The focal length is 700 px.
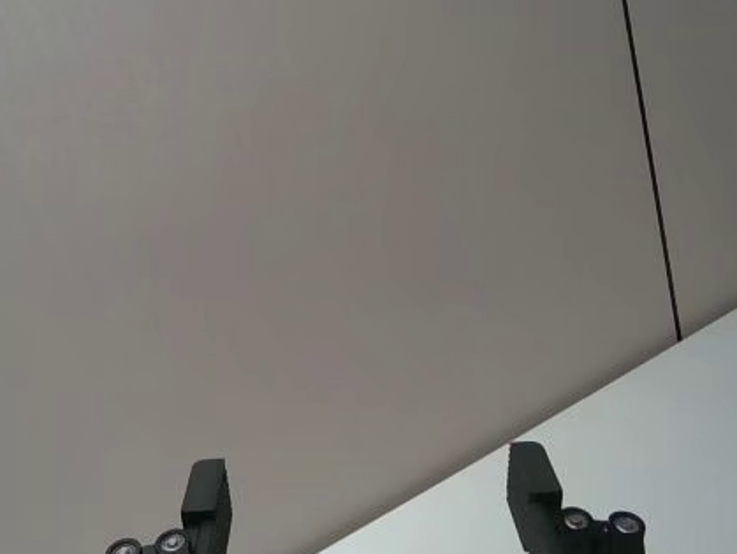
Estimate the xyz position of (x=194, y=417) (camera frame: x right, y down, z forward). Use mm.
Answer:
(-95, 76, 377)

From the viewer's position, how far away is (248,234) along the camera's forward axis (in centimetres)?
37.3

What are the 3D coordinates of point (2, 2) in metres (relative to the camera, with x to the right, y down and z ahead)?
(-0.166, -0.124, 0.297)

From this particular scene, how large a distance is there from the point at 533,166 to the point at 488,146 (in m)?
0.039

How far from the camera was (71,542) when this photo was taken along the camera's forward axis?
0.358 meters

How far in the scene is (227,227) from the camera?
36.7 centimetres

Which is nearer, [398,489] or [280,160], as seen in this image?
[280,160]

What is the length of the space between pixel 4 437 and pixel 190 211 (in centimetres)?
14.3

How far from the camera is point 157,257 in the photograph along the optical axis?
1.155 feet

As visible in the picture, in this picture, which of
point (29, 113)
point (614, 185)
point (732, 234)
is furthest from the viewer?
point (732, 234)

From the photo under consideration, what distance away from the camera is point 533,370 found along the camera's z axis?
1.600ft

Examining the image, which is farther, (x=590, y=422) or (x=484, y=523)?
(x=590, y=422)

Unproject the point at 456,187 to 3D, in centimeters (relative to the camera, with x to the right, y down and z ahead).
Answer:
(5.4, -5.6, 43.0)

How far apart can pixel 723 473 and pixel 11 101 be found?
42.5cm

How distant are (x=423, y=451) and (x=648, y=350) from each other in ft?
0.661

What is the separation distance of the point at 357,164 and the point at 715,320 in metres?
0.340

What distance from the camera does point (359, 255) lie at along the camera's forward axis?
0.407 metres

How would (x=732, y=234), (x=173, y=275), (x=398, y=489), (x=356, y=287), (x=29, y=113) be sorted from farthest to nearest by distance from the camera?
(x=732, y=234) → (x=398, y=489) → (x=356, y=287) → (x=173, y=275) → (x=29, y=113)

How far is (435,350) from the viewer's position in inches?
17.54

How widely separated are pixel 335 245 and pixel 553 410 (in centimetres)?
21.5

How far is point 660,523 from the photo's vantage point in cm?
38.4

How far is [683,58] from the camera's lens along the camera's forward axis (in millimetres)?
493
